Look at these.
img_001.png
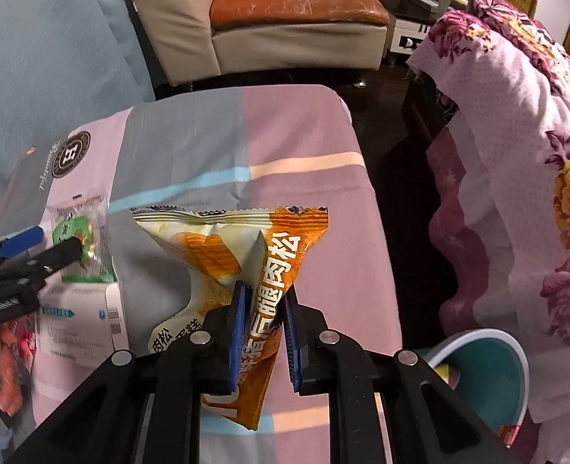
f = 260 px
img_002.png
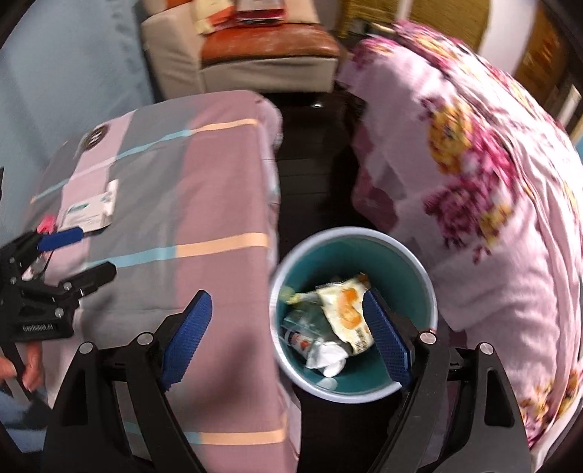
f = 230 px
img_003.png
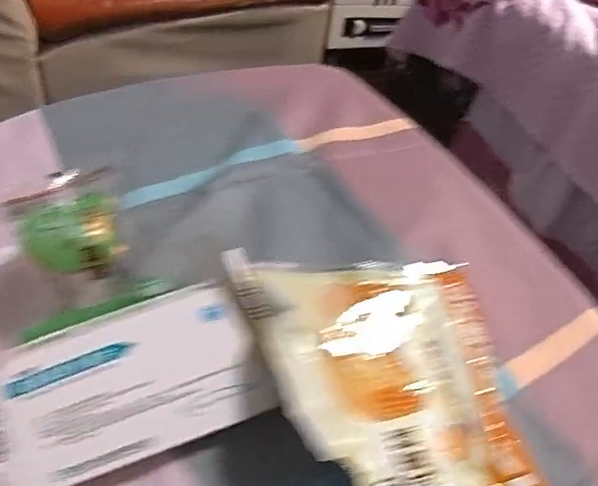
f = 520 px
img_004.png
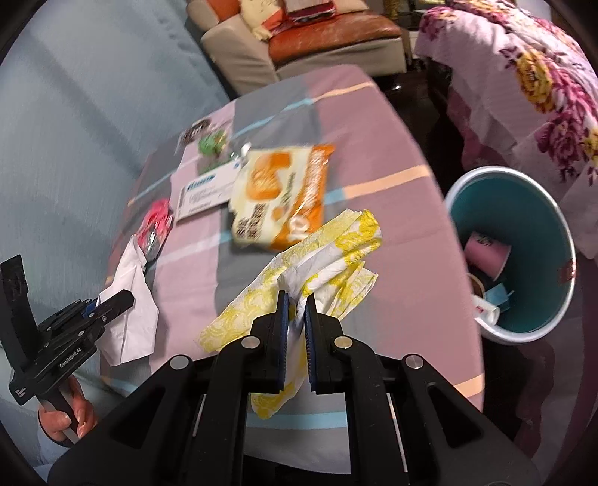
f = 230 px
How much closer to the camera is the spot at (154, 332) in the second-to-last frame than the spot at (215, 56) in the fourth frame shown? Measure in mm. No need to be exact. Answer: 546
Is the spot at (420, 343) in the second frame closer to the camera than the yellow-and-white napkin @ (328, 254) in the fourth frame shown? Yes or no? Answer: yes
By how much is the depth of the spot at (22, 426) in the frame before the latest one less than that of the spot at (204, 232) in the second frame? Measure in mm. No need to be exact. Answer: 67
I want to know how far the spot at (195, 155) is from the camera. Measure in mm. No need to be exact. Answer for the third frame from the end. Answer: 293
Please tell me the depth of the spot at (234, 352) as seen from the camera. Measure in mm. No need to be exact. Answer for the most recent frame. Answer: 68
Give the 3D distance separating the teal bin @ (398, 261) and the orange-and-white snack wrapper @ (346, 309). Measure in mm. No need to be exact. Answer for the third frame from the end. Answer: 111
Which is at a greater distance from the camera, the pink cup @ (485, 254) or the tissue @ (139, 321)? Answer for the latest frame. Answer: pink cup
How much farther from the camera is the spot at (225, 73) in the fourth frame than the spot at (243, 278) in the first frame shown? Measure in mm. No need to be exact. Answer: 737
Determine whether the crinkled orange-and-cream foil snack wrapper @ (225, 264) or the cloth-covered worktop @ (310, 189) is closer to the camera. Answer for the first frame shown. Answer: crinkled orange-and-cream foil snack wrapper
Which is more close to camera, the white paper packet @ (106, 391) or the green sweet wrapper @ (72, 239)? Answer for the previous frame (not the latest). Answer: white paper packet
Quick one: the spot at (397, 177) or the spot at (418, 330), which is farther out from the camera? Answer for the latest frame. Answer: spot at (397, 177)
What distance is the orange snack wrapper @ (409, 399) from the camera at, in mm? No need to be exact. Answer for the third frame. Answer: 191
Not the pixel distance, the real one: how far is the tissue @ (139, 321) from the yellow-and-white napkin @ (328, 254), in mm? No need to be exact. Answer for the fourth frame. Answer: 198
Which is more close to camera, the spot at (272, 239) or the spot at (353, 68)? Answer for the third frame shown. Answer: spot at (272, 239)
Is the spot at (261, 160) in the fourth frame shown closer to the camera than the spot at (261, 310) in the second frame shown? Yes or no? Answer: no
